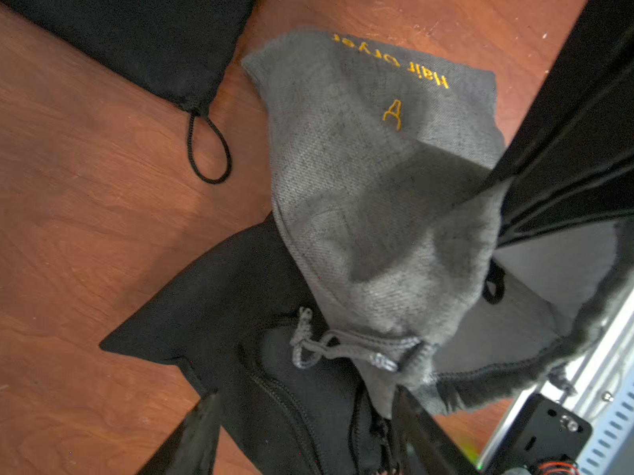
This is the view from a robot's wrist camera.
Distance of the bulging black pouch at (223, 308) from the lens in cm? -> 21.4 centimetres
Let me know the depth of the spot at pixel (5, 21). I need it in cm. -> 20.0 centimetres
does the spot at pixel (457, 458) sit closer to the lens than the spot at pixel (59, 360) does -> Yes
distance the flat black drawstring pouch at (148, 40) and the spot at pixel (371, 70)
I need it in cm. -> 16.9 centimetres
